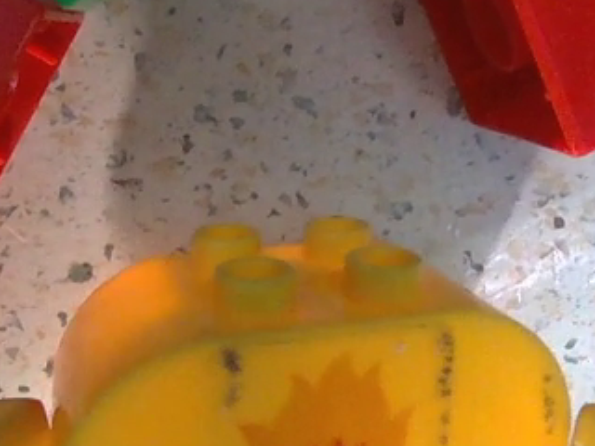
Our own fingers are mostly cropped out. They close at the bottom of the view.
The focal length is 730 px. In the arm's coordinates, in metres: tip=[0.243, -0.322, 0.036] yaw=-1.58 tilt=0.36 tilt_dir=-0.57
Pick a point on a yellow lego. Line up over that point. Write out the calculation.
Yellow lego: pixel (305, 432)
Where the gripper would land: (309, 441)
Offset right in the image ≈ -0.003 m
Offset up in the image ≈ 0.011 m
Image right, in the arm's axes = (cos(yaw), sin(yaw)) = (cos(-1.58), sin(-1.58)) = (-0.009, -1.000)
Image up, in the arm's axes = (-sin(yaw), cos(yaw)) = (1.000, -0.009)
Move = offset right × image right + offset up × image up = -0.003 × (-0.009, -1.000) + 0.011 × (1.000, -0.009) = (0.011, 0.003) m
Goal = tip + move = (0.243, -0.322) + (0.011, 0.003) = (0.254, -0.319) m
Distance to move = √(0.011² + 0.003²) = 0.011 m
Lined up before moving (within 0.02 m)? 0.011 < 0.02, so yes
